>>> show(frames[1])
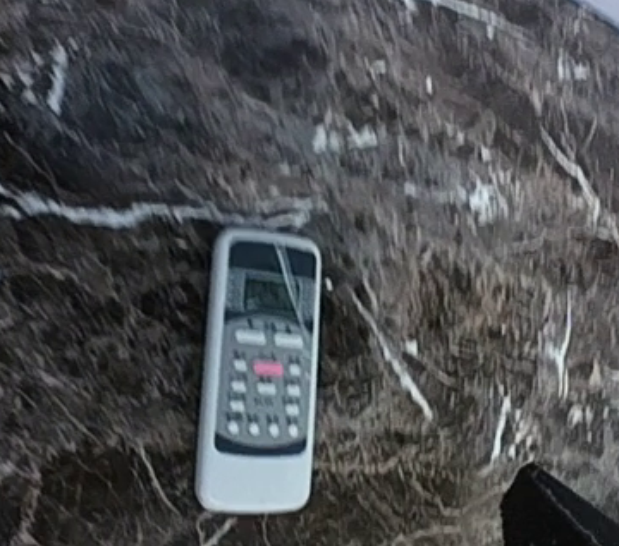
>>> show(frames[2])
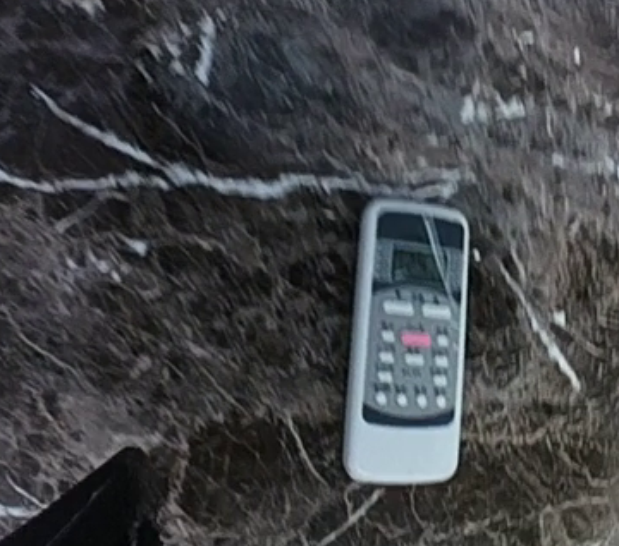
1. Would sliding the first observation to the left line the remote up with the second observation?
No.
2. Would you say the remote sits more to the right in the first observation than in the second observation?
No.
